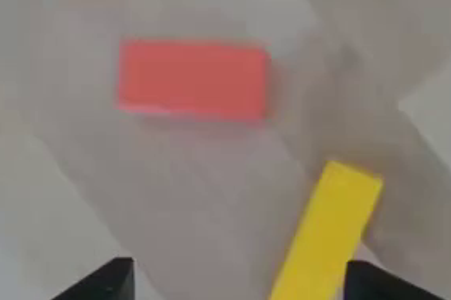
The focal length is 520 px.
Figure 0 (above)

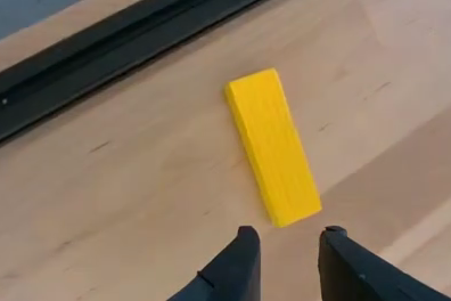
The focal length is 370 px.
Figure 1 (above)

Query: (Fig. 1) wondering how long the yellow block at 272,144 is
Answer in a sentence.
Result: The longest measurement of the yellow block at 272,144 is around 0.072 m.
